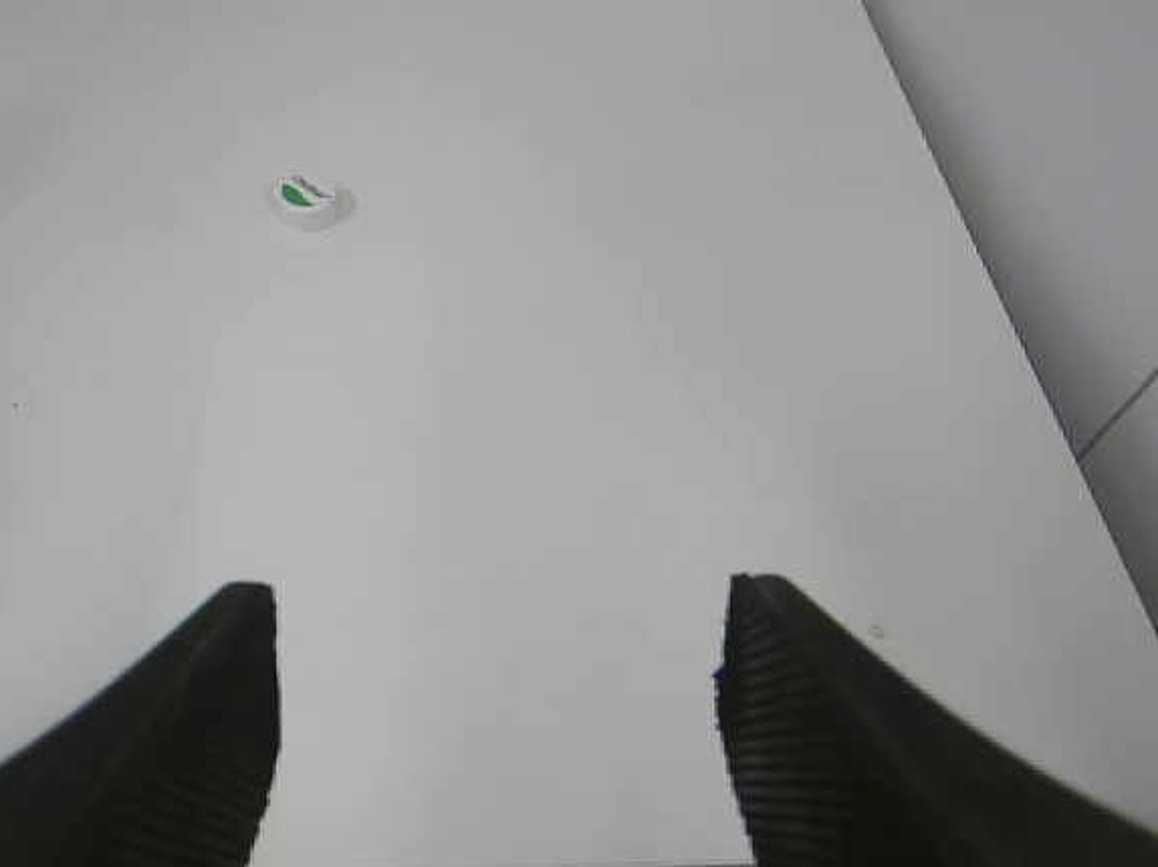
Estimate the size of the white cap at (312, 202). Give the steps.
Real span ≈ 3.0 cm
Edges: (275, 202), (337, 202)
Apparent span = 337 − 275 = 62 px
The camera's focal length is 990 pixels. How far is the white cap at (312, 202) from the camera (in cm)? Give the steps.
Distance from the camera = focal length × real span ÷ apparent span = 990 × 3.0 ÷ 62 = 47.9 cm
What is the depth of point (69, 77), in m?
0.545
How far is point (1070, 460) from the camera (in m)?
0.451
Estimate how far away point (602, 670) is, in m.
0.374
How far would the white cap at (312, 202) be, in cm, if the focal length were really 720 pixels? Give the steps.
Distance from the camera = focal length × real span ÷ apparent span = 720 × 3.0 ÷ 62 = 34.8 cm
